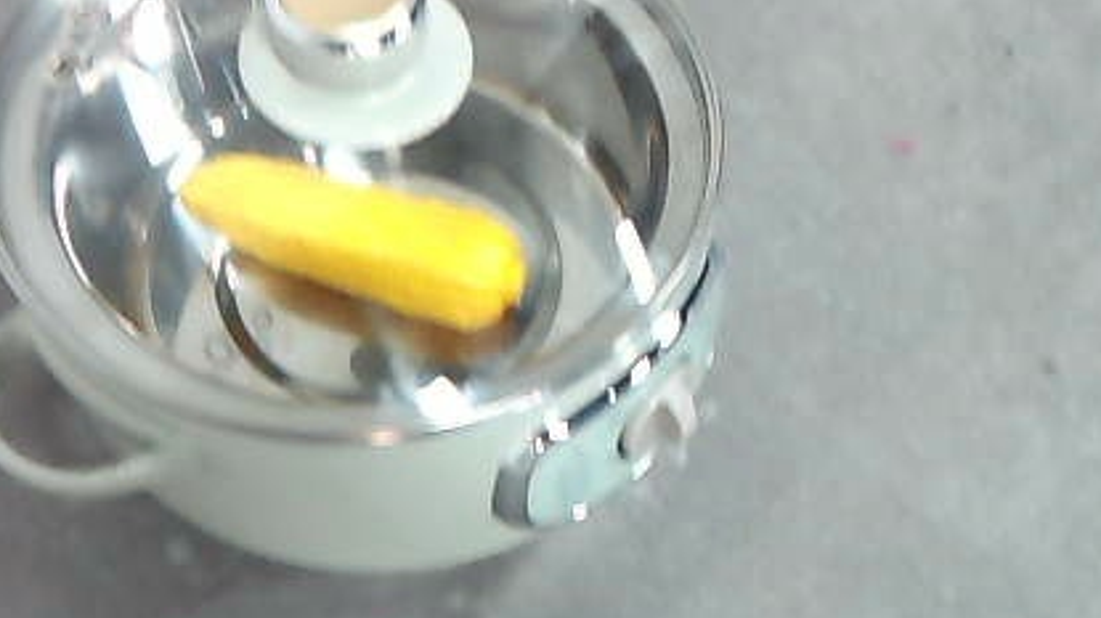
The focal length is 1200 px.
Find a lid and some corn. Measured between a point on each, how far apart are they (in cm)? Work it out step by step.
Lid: pixel (428, 27), depth ≈ 37.1 cm
Corn: pixel (433, 258), depth ≈ 42.7 cm
Gap across the image ≈ 6.3 cm
Depth gap = 42.7 - 37.1 = 5.6 cm
Straight-line distance = √(gap across the image² + depth gap²) = √(6.3² + 5.6²) = 8.4 cm
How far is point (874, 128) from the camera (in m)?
0.593
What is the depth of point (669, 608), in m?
0.483
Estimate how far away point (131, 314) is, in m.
0.409
